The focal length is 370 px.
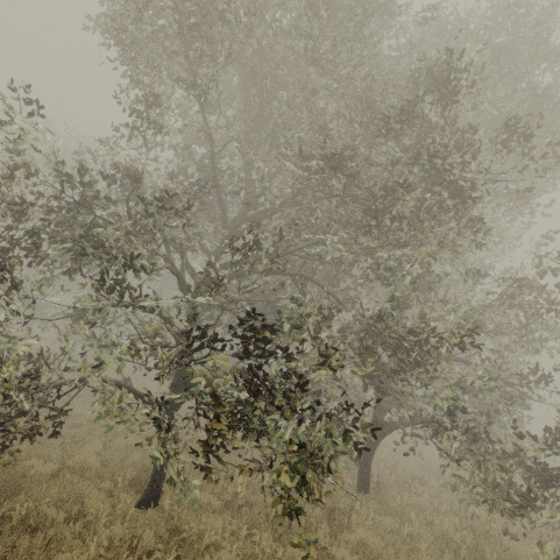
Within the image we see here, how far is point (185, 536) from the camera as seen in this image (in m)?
7.20

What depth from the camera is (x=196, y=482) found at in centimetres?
642

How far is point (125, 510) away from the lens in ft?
24.3

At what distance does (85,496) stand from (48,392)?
3.03 metres

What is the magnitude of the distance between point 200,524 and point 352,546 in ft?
9.90

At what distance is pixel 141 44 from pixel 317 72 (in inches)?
162

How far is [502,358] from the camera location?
36.4 feet

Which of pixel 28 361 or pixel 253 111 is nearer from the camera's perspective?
pixel 28 361

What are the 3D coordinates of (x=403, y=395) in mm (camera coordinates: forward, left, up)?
(9296, -3049, -2738)

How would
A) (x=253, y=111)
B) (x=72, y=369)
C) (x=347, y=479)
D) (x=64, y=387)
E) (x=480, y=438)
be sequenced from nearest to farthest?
(x=72, y=369), (x=480, y=438), (x=253, y=111), (x=347, y=479), (x=64, y=387)

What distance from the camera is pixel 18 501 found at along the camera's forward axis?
716 centimetres

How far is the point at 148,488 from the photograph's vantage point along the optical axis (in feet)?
28.6

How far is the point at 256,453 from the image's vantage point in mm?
14115

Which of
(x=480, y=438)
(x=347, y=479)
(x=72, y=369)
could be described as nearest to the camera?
(x=72, y=369)

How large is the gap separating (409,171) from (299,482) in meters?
5.70

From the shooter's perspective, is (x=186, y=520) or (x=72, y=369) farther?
(x=186, y=520)

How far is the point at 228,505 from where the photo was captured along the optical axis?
9.11m

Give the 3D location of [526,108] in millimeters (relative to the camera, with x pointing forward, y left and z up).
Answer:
(10099, -7249, 5048)

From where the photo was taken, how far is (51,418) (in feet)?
26.5

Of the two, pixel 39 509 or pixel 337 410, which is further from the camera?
pixel 337 410

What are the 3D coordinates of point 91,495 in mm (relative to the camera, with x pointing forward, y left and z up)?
(8355, 3832, -4335)

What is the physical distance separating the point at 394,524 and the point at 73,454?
8.37 meters
